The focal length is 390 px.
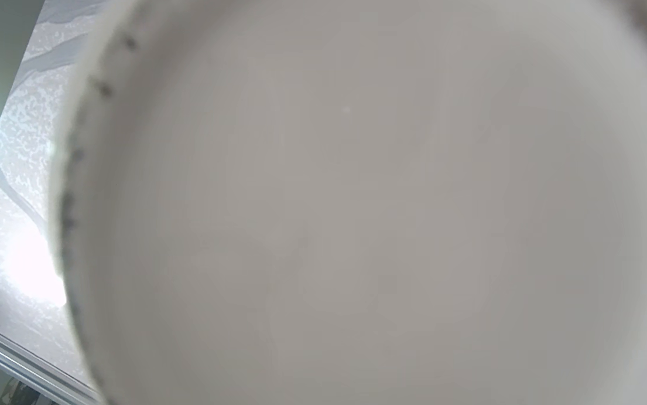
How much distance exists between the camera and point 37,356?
761 mm

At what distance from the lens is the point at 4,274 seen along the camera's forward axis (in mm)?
749

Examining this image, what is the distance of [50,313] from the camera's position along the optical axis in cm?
75.0

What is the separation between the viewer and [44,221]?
2.405ft

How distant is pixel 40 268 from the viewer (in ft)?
2.434

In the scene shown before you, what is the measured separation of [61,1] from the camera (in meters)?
0.687

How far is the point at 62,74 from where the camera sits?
70.0 centimetres

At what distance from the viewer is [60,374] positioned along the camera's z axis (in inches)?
29.84
